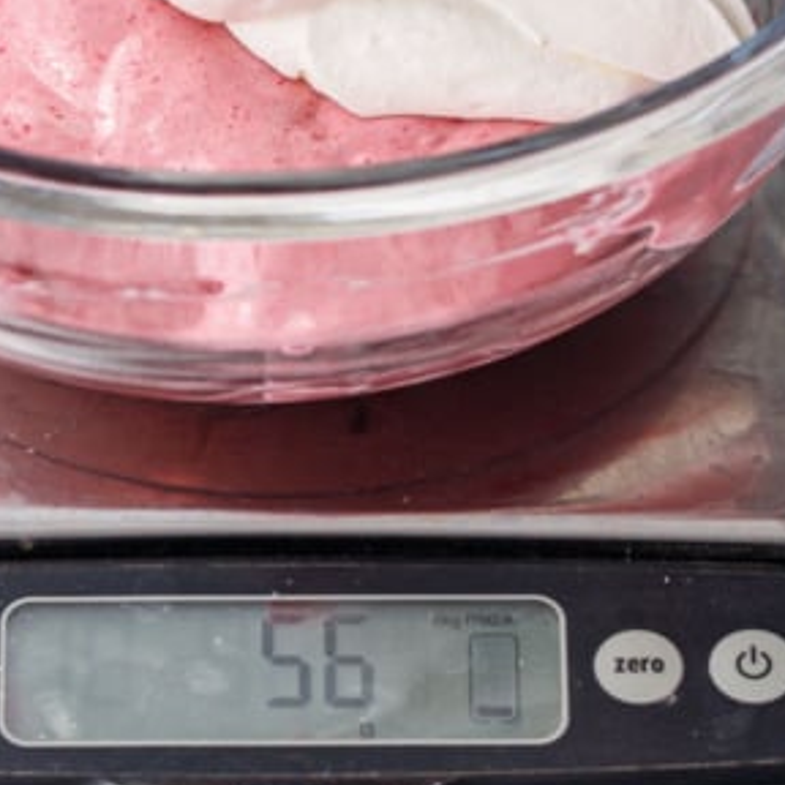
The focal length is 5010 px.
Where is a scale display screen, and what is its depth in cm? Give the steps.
Position in the image: (284, 671)
Endpoints: (1, 671), (562, 671)
Apparent size = 562 - 1 = 561 px
Real size ~ 8.3 cm
Depth = focal length * real size / apparent size = 5010 * 8.3 / 561 = 74.1 cm
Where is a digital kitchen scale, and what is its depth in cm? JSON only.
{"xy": [287, 576], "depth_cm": 74.1}
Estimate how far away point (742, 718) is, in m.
0.732
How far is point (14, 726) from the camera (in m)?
0.734
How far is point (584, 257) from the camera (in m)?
0.732
